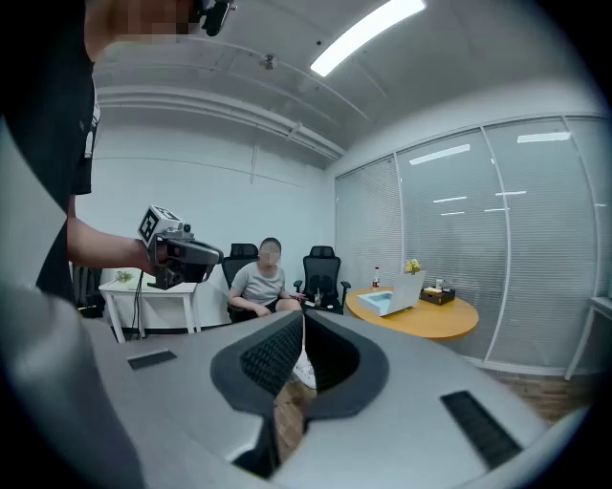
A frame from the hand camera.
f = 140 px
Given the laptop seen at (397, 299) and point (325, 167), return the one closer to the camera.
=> It looks like the laptop seen at (397, 299) is nearer.
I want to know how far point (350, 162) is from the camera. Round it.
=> About 2.2 m.
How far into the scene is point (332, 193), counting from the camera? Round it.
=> Estimated at 2.5 m.
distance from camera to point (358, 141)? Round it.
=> I'd estimate 2.0 m.
